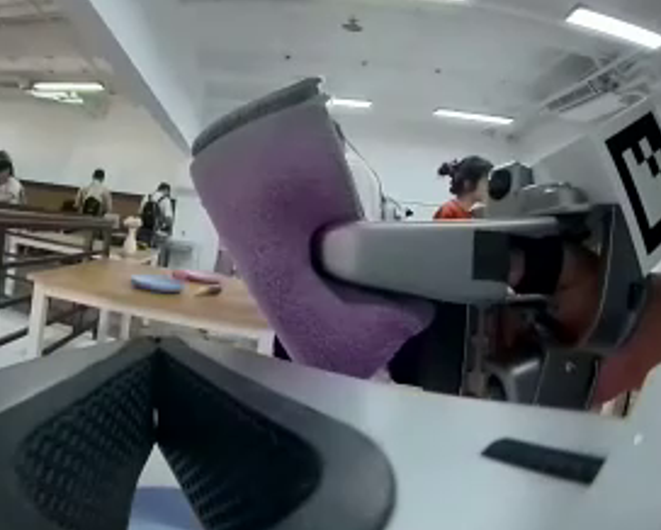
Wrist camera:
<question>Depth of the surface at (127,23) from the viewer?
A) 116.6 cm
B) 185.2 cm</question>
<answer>B</answer>
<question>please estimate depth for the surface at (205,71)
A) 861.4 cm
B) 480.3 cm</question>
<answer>B</answer>
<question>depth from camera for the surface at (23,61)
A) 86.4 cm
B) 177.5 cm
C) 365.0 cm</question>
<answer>C</answer>
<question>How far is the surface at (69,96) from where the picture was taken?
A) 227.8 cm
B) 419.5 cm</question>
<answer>B</answer>
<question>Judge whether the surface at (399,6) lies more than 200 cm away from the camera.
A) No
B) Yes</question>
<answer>B</answer>
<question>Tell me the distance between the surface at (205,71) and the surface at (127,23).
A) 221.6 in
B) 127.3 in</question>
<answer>B</answer>
